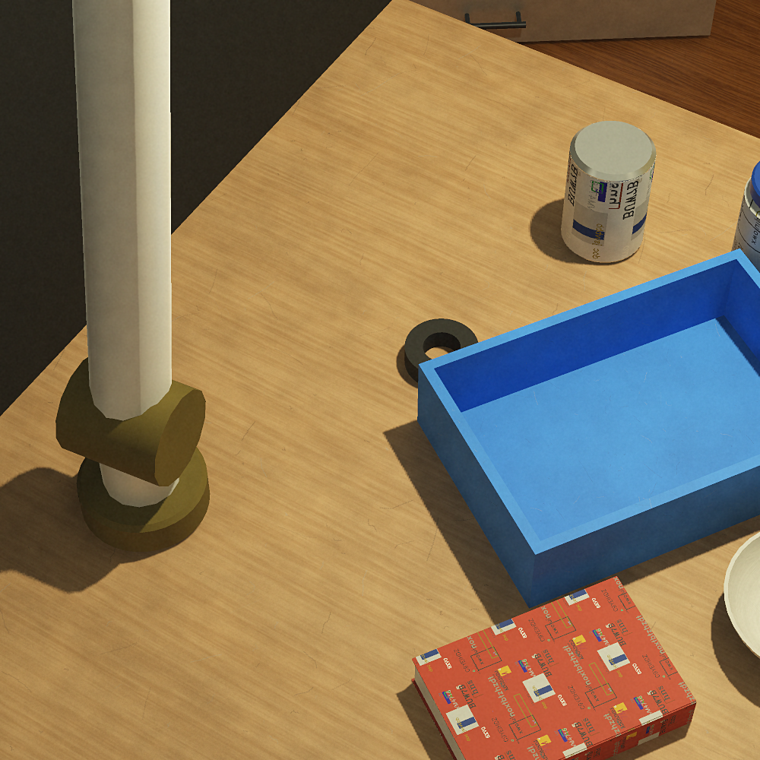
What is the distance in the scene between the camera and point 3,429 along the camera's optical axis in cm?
150.9

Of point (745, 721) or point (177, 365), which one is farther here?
point (177, 365)

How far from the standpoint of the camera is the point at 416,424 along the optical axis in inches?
59.48

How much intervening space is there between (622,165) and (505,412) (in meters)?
0.235

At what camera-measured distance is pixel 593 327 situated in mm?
1507

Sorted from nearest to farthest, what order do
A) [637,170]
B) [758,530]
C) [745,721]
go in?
[745,721] → [758,530] → [637,170]

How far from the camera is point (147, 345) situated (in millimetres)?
1296

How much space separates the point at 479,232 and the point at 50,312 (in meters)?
0.396

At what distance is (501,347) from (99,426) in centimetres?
33.6

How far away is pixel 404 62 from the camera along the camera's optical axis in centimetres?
179.2

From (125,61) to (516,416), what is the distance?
0.518 meters

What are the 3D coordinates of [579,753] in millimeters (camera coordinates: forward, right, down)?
(1290, 142, 265)

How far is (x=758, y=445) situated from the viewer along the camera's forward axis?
1.492 metres

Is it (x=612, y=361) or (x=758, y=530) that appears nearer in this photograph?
(x=758, y=530)

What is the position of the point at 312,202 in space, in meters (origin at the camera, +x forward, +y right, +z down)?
(1.672, -0.062, -0.163)

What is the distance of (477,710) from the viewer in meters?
1.309

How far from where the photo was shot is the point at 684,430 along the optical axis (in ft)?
4.929
